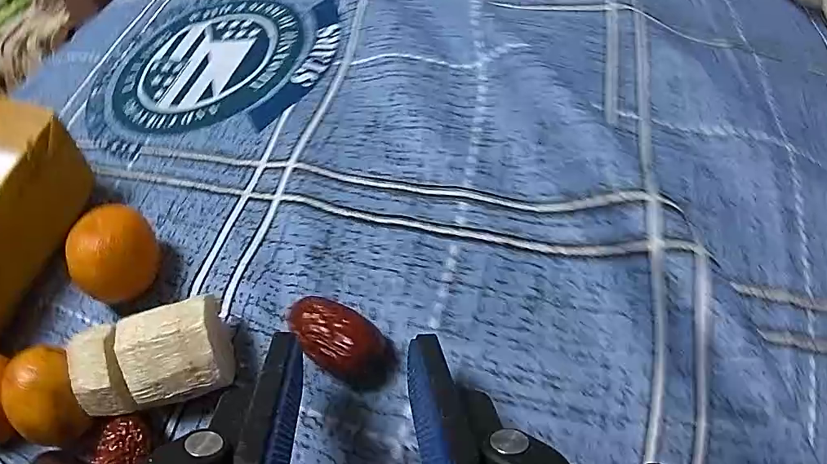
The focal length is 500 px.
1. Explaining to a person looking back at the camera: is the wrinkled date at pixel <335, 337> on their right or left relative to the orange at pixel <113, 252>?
left
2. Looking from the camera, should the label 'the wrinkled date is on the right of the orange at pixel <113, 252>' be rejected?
no
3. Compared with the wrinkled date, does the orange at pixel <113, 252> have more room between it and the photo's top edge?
no
